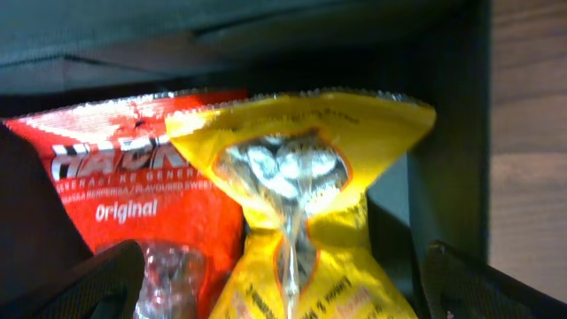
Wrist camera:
With x increasing rightward, is the step dx from the image centre to the red packet near (136, 195) positive? -> No
If you average the pixel positions of the red packet near (136, 195) and the yellow packet near (294, 151), is the result to the left or right of the red packet near (136, 195)? -> Right
